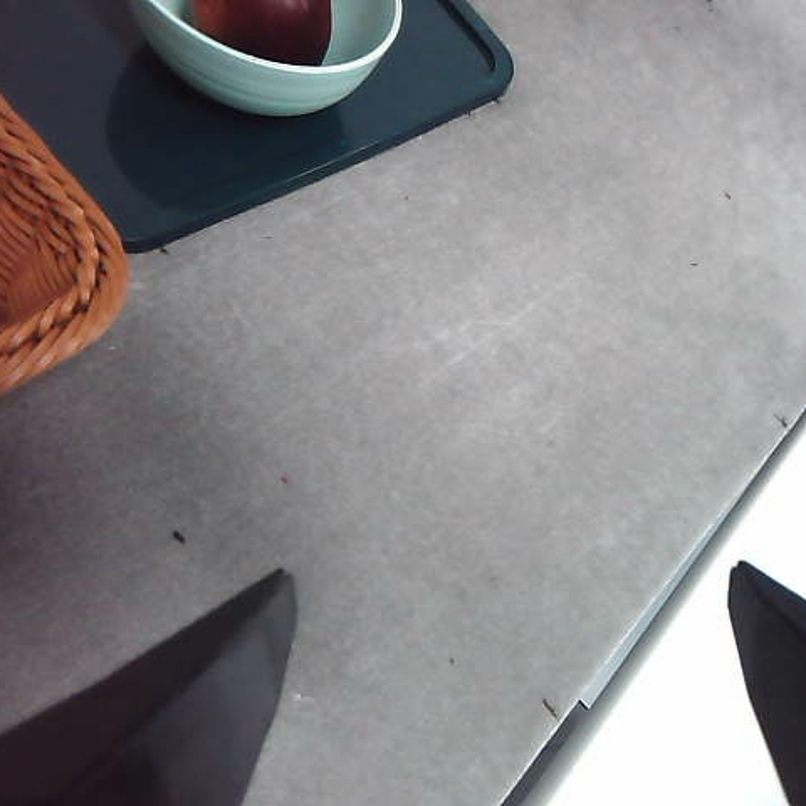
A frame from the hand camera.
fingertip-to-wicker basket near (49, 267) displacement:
152 mm left, 25 mm up, 143 mm forward
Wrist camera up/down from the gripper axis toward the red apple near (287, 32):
up
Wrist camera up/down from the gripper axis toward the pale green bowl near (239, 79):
up
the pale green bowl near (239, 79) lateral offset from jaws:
115 mm left
